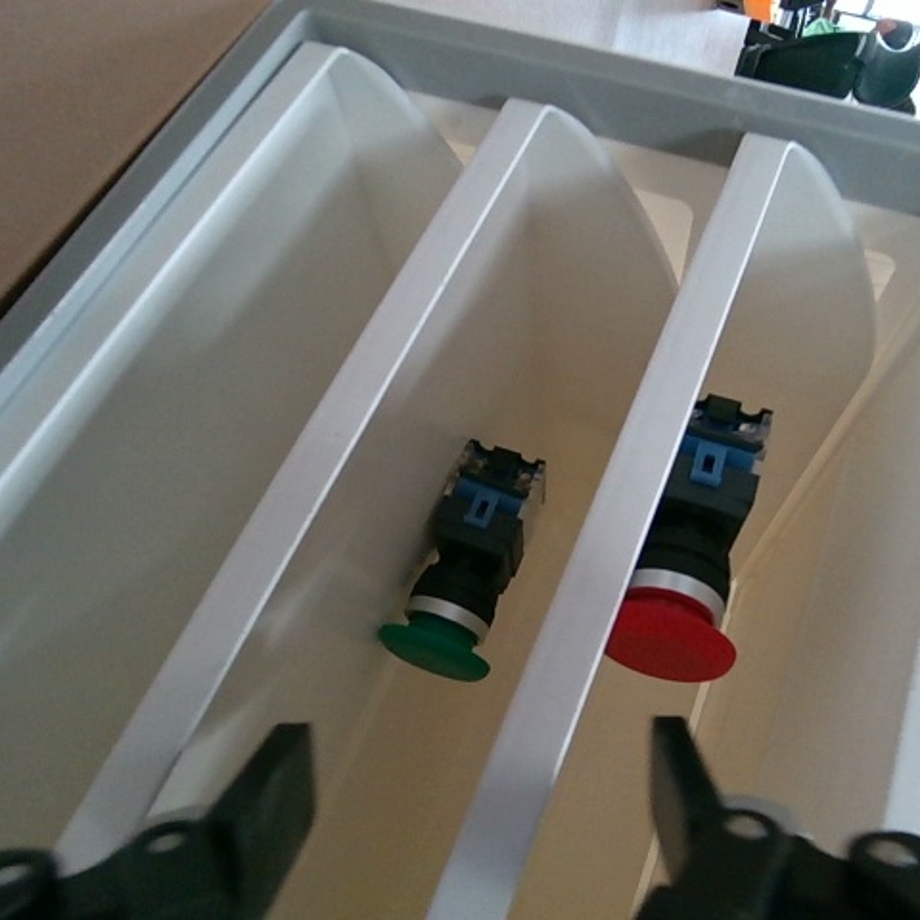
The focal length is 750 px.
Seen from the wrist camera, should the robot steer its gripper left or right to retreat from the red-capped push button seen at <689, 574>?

Left

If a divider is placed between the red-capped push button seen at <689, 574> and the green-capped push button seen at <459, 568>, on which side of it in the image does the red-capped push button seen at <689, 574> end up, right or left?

Right

